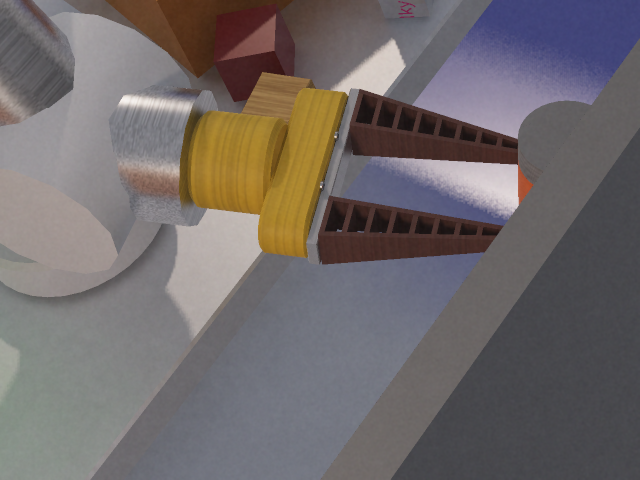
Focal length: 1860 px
Of the spot at column 474, row 211 and the block @ column 252, row 48, the one with the larger depth is the spot at column 474, row 211.
Along the camera's viewing axis, the spot at column 266, row 307 is 1.932m out.
In camera coordinates, the spot at column 317, row 94 has a depth of 0.983m.
In this photo, of the spot at column 247, row 229 and the spot at column 315, row 369, the one closer to the camera is the spot at column 247, row 229.
